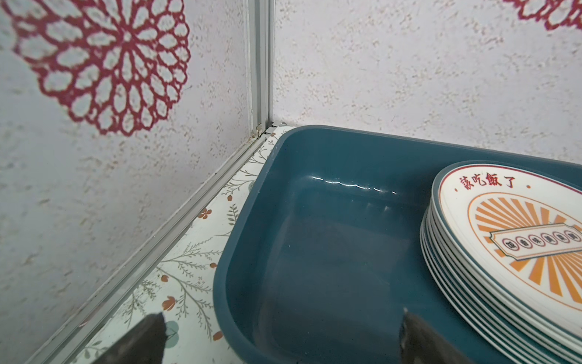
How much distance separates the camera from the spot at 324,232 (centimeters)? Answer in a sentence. The depth is 26.6 cm.
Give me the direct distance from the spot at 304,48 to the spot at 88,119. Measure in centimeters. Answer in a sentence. My estimate is 33.0 cm.
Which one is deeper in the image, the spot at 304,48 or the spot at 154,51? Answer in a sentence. I'd go with the spot at 304,48.
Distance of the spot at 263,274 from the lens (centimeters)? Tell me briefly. Approximately 22.1 cm.
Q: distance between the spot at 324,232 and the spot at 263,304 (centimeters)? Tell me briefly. Straight line: 9.6 cm.
